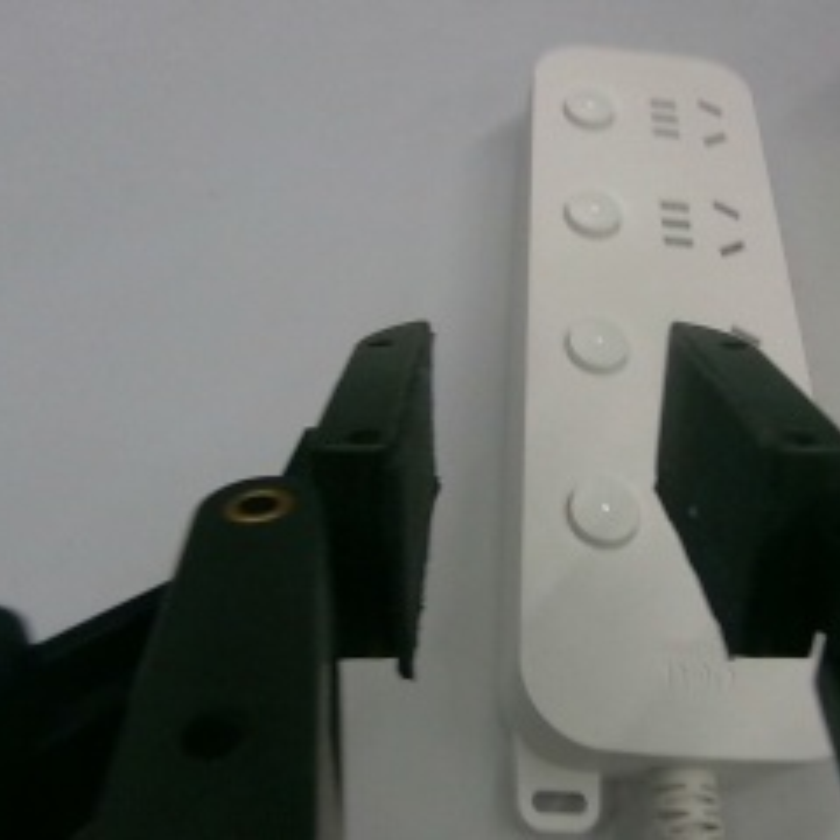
(1) How far away does the power strip located at <652, 229> sit from the point where this was shot? Tell me briefly.
Solution: Around 20.1 cm.
(2) Work out how far the round button located at <603, 498> is from the camera's viewpoint. Tell me briefly.
Solution: That's 15.9 cm.
(3) What's the grasp width for the round button located at <603, 498>? Tell me briefly.
Solution: I'd say 1.5 cm.
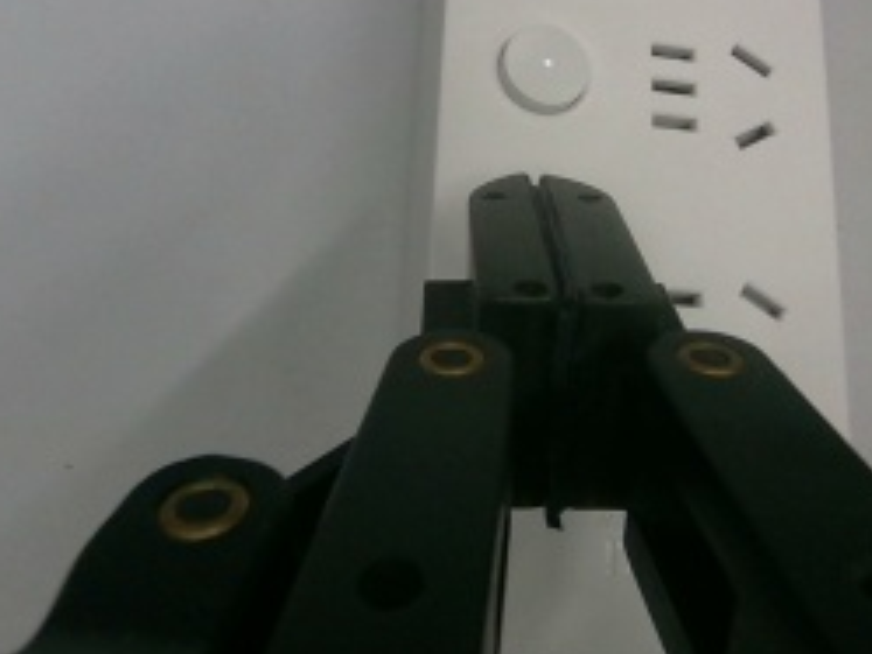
(4) How far away does the power strip located at <625, 68> sit from the point where this was shot? Tell me briefly.
Solution: Around 12.8 cm.
(5) Work out how far the round button located at <544, 61> is from the camera's viewpoint. Tell me briefly.
Solution: That's 12.4 cm.
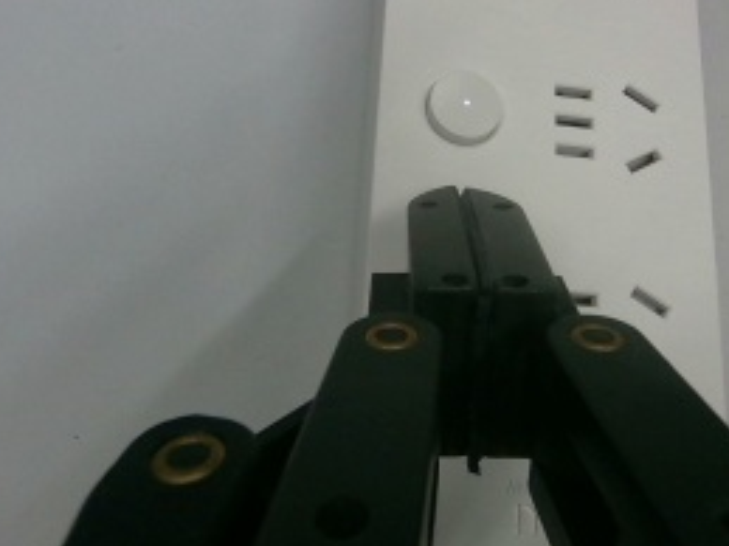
(6) How far away does the round button located at <463, 111> sit from the point where this was shot? Tell me briefly.
Solution: Around 11.9 cm.
(7) Work out how far the power strip located at <541, 23> is from the camera's viewpoint. Tell me briefly.
Solution: That's 12.7 cm.
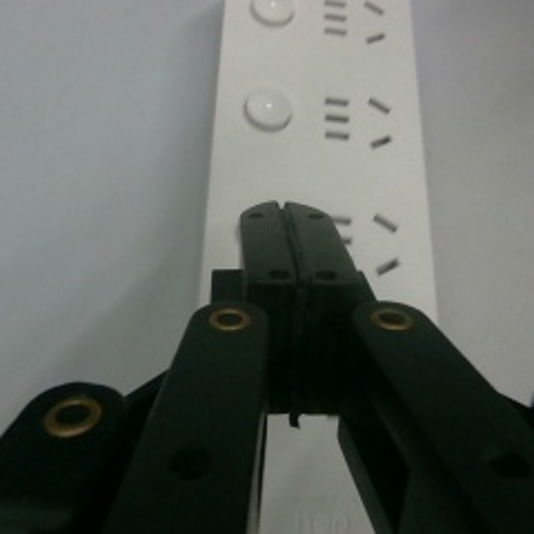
(8) How far away does the power strip located at <317, 112> sit from the point where this was shot? Tell me briefly.
Solution: Around 15.6 cm.
(9) Work out how far the round button located at <268, 107> is from the camera's viewpoint. Tell me briefly.
Solution: That's 15.2 cm.
